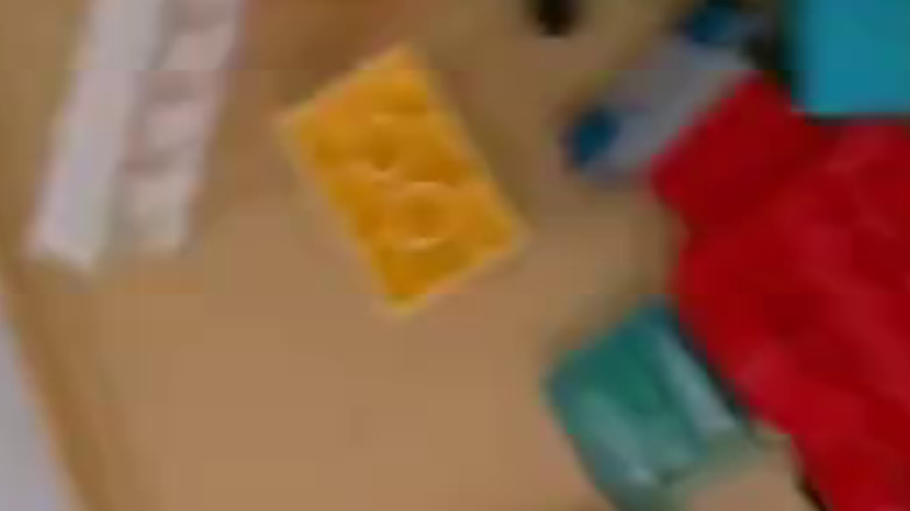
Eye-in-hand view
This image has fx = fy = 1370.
If the image is given a quarter turn clockwise, would the red vehicle end up above or below the yellow block seen at [400, 173]? Below
When the wrist drifts left in the image from above the yellow block seen at [400, 173], is it going away from or toward the red vehicle? Away from
